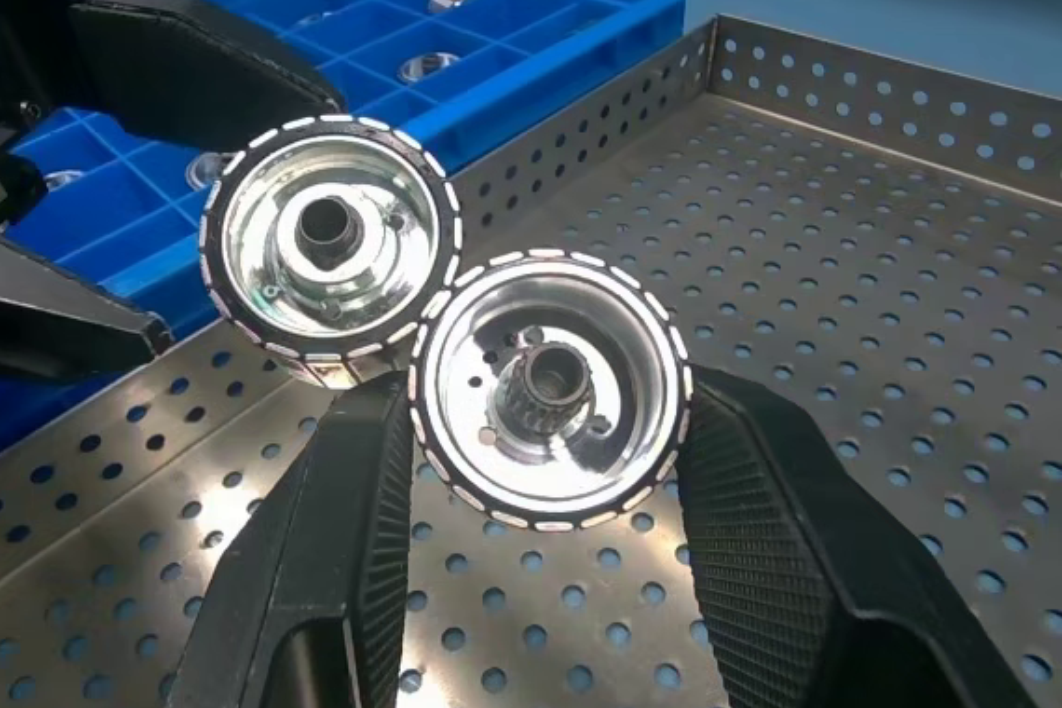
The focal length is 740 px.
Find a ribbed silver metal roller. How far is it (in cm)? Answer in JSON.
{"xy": [332, 228], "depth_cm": 10.9}
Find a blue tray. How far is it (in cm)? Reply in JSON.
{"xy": [556, 21], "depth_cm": 41.5}
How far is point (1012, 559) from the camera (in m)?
0.205
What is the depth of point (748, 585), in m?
0.075
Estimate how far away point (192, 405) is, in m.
0.258
